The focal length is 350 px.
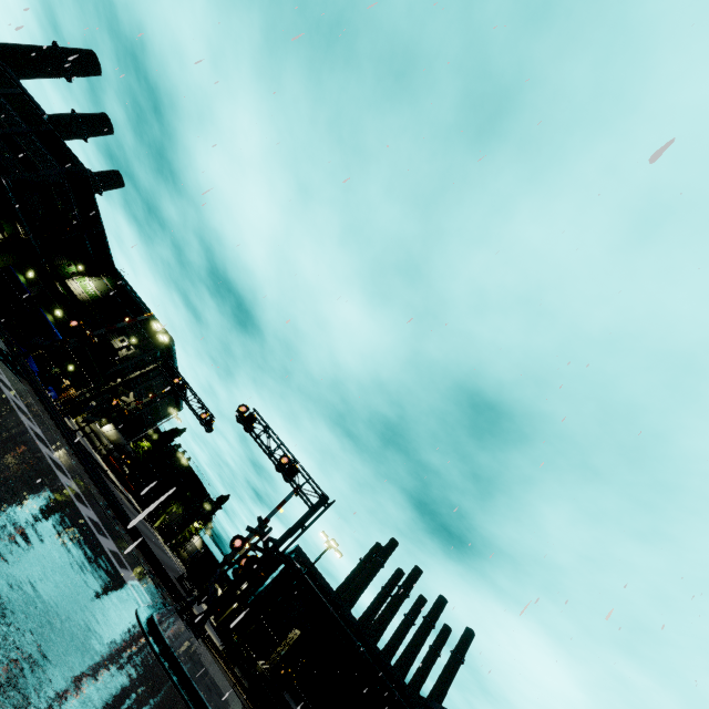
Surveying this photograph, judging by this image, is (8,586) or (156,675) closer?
(8,586)

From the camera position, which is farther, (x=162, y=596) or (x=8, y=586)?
(x=162, y=596)

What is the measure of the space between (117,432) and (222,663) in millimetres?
46968

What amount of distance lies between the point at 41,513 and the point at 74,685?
4.67m

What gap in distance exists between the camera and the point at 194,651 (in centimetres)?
1280

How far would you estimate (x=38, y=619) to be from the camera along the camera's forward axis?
449 cm

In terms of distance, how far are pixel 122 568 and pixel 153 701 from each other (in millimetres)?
7166

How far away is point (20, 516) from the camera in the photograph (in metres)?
6.26

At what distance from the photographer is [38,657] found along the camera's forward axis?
395 cm

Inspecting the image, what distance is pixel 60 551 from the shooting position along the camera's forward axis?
7.11 m

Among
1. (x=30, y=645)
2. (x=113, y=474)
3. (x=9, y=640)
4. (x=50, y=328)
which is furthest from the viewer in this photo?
(x=113, y=474)

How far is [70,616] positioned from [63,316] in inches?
1806

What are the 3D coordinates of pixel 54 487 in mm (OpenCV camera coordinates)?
(-8816, 3927, 10430)

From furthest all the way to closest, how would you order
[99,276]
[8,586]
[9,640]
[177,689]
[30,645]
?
[99,276] → [177,689] → [8,586] → [30,645] → [9,640]

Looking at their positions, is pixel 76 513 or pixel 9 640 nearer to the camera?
pixel 9 640

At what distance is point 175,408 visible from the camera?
219ft

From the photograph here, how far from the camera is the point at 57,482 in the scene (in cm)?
1127

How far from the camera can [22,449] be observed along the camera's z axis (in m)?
9.79

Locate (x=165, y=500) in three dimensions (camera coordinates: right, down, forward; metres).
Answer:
(-41.33, 31.87, 77.56)

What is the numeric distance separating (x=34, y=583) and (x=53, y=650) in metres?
1.20

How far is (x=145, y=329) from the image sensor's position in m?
51.2

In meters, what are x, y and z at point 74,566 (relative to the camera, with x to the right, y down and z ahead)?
(-5.79, 4.39, 7.33)

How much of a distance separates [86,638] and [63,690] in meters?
1.90
